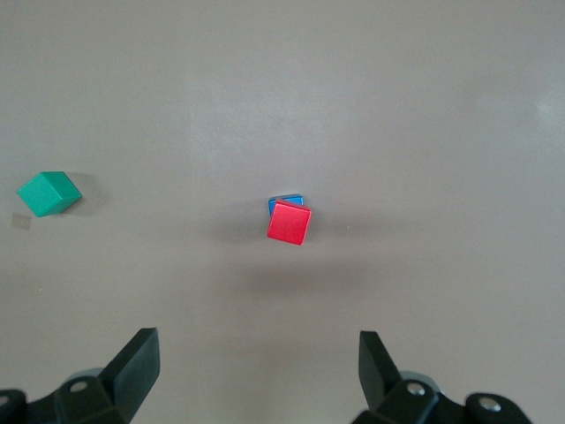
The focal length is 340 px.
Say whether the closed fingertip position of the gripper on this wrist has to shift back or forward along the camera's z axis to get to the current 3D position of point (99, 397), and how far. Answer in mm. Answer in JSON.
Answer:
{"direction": "back", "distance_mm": 59}

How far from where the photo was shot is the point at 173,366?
0.587m

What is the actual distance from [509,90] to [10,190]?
0.800 metres

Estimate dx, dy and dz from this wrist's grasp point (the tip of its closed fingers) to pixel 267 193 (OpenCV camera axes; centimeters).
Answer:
(-1.6, -9.2, 38.0)

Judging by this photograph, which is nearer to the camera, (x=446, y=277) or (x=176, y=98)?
(x=176, y=98)

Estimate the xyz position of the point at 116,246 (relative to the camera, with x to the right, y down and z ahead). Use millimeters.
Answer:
(-273, 53, 554)

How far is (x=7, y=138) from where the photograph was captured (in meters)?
0.527

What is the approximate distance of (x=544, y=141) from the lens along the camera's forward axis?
53.5 cm

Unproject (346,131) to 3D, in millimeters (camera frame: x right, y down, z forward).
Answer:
(96, -127, 529)

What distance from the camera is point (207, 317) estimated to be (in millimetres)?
574

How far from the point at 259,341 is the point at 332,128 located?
37.2 centimetres

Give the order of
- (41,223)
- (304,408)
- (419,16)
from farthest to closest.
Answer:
1. (304,408)
2. (41,223)
3. (419,16)

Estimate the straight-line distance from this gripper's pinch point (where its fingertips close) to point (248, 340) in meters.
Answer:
0.448

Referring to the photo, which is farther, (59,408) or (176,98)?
(176,98)

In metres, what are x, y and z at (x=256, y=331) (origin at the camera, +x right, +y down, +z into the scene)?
(-0.048, 0.200, 0.578)

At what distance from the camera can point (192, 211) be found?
21.53 inches

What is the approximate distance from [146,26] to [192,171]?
225 mm

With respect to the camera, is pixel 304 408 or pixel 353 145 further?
pixel 304 408

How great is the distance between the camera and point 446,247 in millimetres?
559

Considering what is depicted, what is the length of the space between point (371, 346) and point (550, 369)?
669mm

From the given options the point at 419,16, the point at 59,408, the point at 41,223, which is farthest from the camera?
the point at 41,223

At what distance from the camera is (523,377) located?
59.4cm

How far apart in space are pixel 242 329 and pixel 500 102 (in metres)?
0.550

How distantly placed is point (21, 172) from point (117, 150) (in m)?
0.159

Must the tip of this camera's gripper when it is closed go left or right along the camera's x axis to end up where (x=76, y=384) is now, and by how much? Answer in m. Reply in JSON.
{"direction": "left", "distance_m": 0.056}

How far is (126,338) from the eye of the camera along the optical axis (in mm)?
579

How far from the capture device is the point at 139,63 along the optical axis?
0.512m
